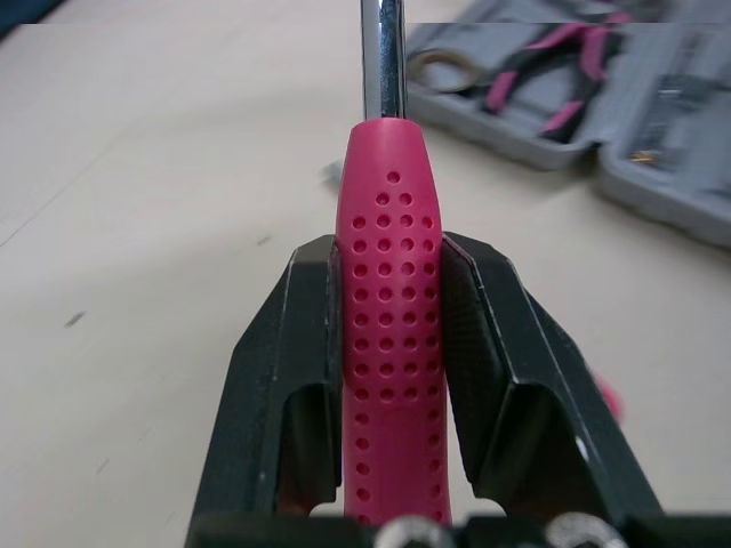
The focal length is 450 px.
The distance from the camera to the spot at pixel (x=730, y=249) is 21 cm.
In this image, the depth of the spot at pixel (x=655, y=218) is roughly 22 cm.
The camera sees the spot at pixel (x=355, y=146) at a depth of 9 cm.
